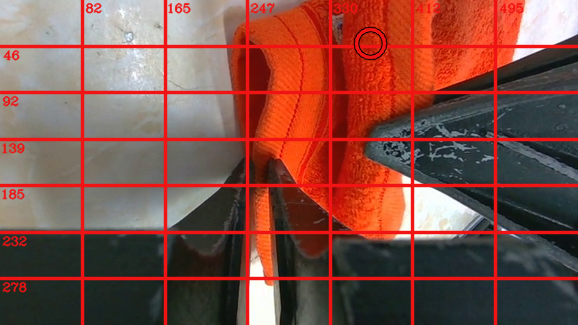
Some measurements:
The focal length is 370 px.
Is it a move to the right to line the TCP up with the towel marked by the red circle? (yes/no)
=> Yes
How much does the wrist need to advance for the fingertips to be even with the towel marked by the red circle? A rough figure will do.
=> 1 centimetre
